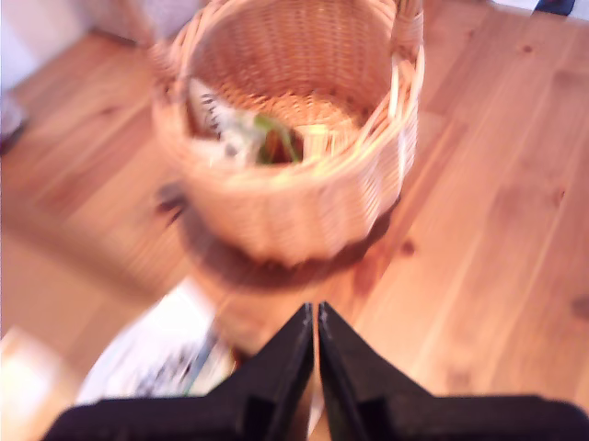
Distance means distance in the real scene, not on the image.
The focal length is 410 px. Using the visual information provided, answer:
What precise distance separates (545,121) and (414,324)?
235 mm

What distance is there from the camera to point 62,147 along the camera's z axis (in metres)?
0.452

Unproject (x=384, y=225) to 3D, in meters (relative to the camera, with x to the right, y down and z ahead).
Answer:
(0.069, 0.000, 0.345)

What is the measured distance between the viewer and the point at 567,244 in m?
0.315

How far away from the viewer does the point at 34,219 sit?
40.4 cm

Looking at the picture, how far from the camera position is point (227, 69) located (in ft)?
1.190

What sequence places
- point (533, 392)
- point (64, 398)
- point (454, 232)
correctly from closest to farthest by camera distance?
point (64, 398), point (533, 392), point (454, 232)

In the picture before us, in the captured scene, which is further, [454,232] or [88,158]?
[88,158]

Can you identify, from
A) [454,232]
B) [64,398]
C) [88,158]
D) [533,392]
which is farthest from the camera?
[88,158]

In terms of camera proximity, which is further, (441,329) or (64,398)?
(441,329)

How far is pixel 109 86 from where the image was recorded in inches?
19.78

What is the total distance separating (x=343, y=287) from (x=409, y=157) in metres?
0.109

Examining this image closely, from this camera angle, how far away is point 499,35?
1.500ft

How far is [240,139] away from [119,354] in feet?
0.528

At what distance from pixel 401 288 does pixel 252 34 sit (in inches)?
9.52

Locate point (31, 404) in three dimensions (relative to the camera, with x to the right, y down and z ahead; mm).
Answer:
(-127, 85, 197)

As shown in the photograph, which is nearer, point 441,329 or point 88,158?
point 441,329

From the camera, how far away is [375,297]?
312mm

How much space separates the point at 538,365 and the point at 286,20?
320 millimetres

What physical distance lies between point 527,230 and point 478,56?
217 mm

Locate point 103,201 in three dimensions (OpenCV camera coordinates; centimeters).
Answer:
(-18.9, -2.3, 40.1)

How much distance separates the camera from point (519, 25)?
461mm

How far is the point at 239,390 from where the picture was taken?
0.267 feet
